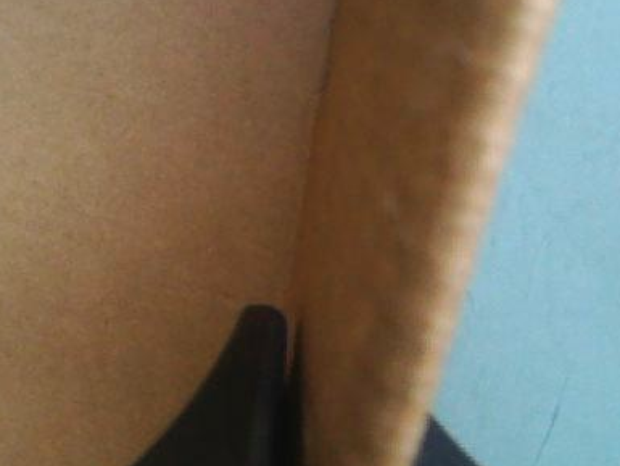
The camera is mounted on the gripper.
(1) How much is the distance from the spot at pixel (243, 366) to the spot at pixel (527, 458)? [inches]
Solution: ~9.0 in
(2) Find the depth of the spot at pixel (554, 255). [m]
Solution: I'd estimate 0.303 m.
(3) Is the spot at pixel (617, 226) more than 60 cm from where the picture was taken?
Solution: no
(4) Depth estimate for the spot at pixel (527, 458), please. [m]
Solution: 0.301 m from the camera.
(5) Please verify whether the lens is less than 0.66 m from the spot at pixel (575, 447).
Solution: yes
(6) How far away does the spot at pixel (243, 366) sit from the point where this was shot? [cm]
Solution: Around 10.0 cm.
